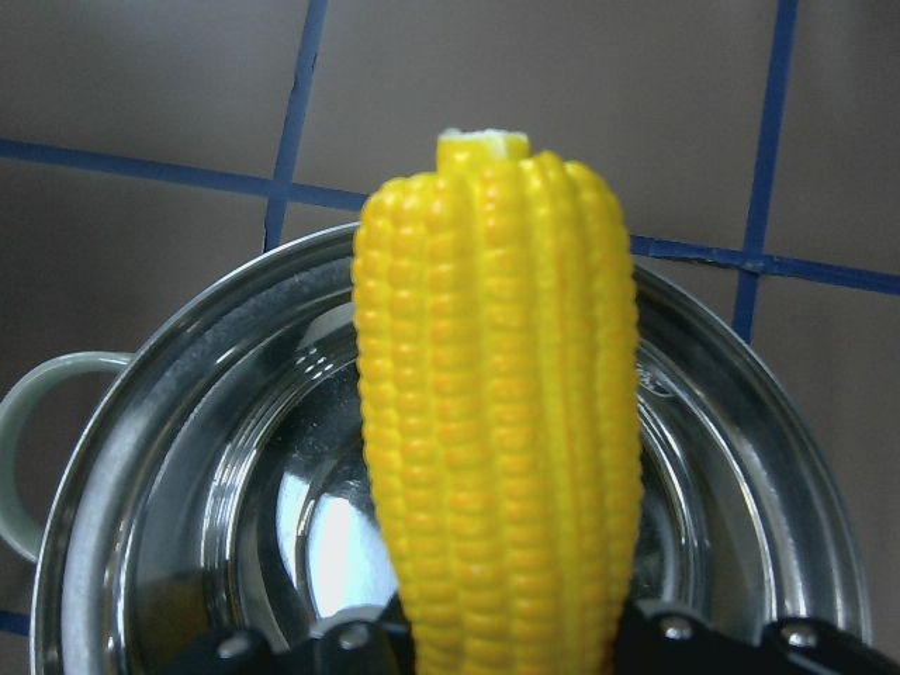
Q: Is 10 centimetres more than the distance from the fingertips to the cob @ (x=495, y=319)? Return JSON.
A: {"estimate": true}
